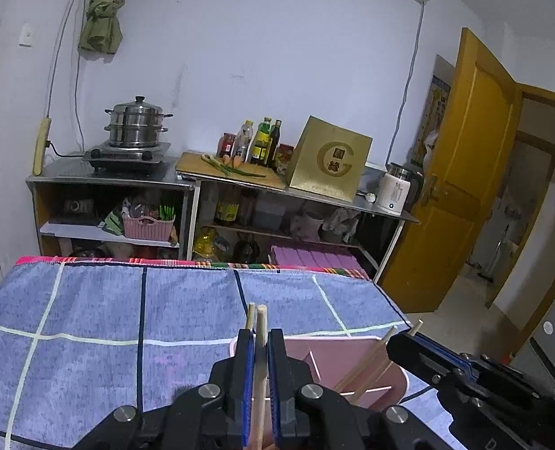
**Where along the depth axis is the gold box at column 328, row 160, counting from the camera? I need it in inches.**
I'd say 43.3in.

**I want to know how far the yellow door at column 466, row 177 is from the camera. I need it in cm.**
That's 138.8cm.

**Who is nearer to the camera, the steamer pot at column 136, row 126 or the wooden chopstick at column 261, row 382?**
The wooden chopstick is nearer.

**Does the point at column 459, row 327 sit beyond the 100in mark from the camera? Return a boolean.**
false

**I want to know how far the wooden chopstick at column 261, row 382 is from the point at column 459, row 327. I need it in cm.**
Estimated: 242.3cm.

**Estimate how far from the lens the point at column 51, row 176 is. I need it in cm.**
Its depth is about 80.5cm.

